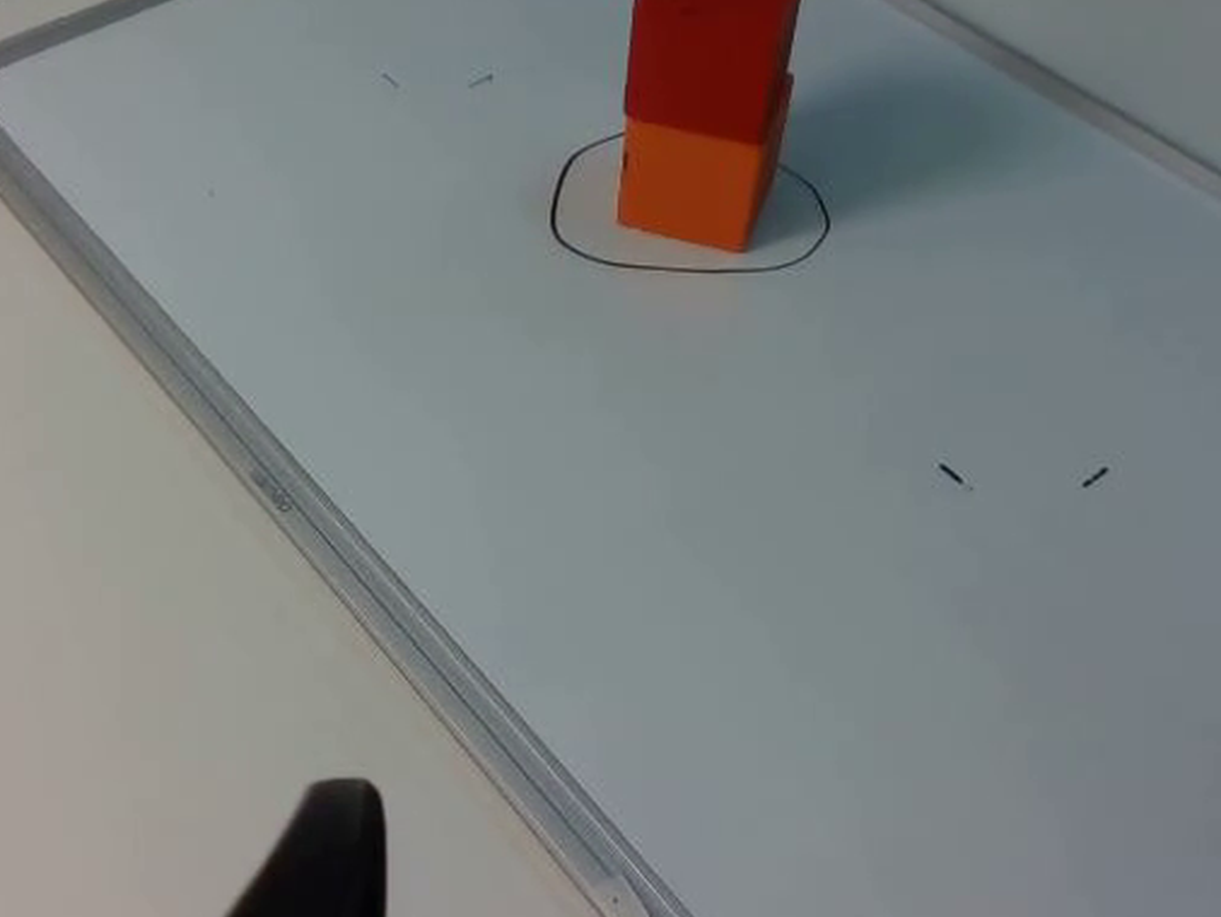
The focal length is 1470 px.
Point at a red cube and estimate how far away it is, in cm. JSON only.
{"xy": [715, 22], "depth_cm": 49.9}
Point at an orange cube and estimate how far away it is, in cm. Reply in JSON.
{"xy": [703, 182], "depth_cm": 54.5}
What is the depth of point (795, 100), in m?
0.631
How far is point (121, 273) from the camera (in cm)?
57.2
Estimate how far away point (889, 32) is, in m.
0.663
